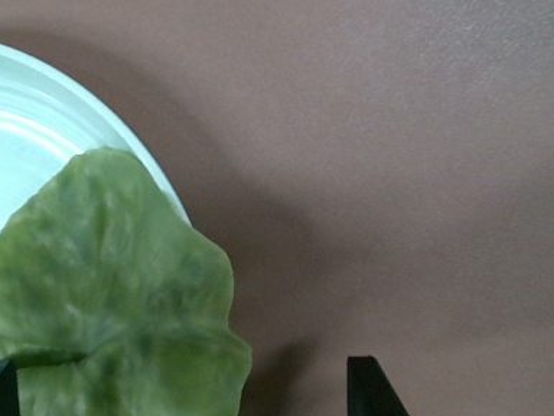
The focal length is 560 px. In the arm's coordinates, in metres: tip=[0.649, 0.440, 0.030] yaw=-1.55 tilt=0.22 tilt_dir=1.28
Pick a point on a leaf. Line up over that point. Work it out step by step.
Leaf: at (110, 361)
Spot straight below the gripper: (184, 366)
Error right in the image ≈ -0.019 m
Error up in the image ≈ 0.003 m
Image right, in the arm's axes = (cos(yaw), sin(yaw)) = (cos(-1.55), sin(-1.55)) = (0.021, -1.000)
Image up, in the arm's axes = (-sin(yaw), cos(yaw)) = (1.000, 0.021)
Move = error right × image right + error up × image up = -0.019 × (0.021, -1.000) + 0.003 × (1.000, 0.021) = (0.003, 0.019) m
Target = tip + move = (0.649, 0.440) + (0.003, 0.019) = (0.652, 0.459) m
Length of the move = √(0.003² + 0.019²) = 0.019 m
Lined up before moving (within 0.02 m)? 0.019 < 0.02, so yes
